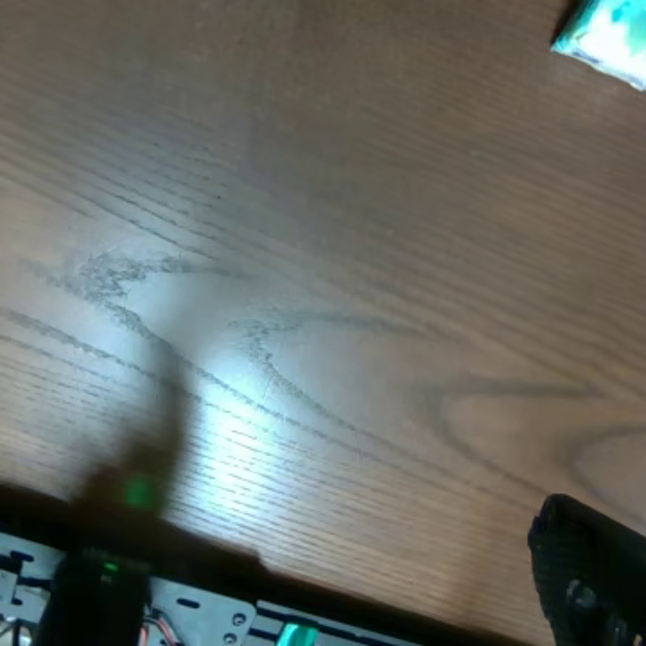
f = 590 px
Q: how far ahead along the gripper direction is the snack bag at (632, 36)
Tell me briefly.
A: The approach depth from the fingertips to the snack bag at (632, 36) is about 8.0 in.
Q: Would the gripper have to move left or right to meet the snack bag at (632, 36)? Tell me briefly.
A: Measured against the claw, the snack bag at (632, 36) lies right.
